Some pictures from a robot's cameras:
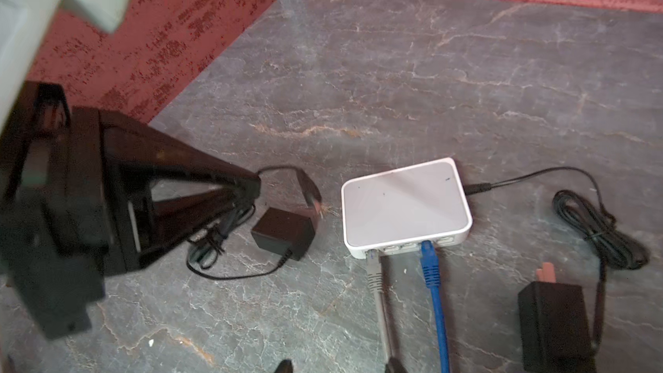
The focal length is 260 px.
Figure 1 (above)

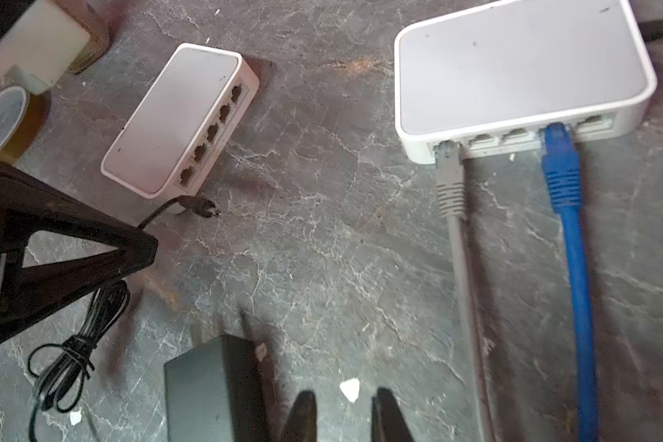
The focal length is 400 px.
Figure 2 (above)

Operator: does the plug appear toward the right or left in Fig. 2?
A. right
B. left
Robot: B
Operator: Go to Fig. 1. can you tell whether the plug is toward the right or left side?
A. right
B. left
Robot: A
